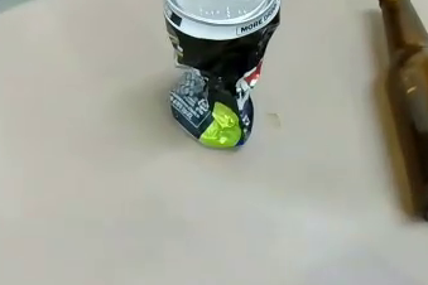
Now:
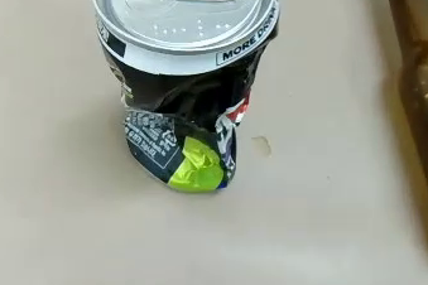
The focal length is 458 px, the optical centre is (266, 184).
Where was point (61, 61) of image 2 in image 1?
[122, 49]
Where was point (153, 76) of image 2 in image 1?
[197, 39]
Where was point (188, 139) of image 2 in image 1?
[217, 104]
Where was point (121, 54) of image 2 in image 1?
[179, 25]
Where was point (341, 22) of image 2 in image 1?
[344, 33]
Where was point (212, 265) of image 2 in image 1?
[228, 203]
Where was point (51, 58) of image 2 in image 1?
[115, 46]
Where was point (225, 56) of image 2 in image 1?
[242, 29]
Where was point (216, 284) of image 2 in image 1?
[230, 218]
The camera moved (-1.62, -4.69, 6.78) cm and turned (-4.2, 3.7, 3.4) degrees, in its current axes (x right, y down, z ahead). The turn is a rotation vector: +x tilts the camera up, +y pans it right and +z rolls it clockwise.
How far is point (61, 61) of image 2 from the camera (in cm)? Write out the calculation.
In image 1: (122, 49)
Lens distortion: too large to triangulate
Depth by eye ~ 24.3 cm
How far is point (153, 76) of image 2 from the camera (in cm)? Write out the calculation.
In image 1: (197, 39)
Lens distortion: too large to triangulate
Depth by eye ~ 11.8 cm
